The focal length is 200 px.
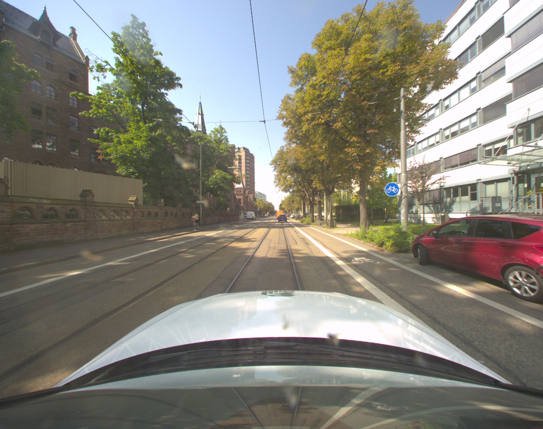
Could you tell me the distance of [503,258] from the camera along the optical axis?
394 centimetres

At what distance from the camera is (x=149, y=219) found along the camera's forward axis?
16.5 metres

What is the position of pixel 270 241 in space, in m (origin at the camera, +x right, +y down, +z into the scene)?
(-0.27, 1.55, 11.15)

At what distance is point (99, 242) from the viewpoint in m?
11.3

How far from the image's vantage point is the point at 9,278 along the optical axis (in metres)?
5.26

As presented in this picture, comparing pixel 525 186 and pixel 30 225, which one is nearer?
pixel 30 225

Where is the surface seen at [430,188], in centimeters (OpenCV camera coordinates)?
(1534, -246, 2013)

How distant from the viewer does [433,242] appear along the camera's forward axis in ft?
18.8

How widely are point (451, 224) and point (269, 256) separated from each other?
17.4 ft

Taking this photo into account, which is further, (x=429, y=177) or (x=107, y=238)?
(x=429, y=177)

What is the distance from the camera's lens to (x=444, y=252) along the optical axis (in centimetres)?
536

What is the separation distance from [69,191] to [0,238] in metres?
7.25

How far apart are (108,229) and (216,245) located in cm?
792

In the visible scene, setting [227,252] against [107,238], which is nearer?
[227,252]

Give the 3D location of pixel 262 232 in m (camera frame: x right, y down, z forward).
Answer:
(-1.07, 1.59, 16.84)

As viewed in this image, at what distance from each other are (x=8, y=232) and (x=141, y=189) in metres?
10.6

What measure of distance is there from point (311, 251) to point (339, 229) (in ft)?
38.6

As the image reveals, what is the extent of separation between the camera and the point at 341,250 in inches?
334

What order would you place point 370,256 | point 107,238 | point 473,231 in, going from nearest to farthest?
point 473,231
point 370,256
point 107,238

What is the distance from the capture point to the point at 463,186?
21.5 m

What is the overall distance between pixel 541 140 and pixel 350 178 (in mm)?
10873

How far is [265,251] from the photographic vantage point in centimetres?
838

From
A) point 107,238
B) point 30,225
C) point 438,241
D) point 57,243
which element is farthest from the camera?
point 107,238
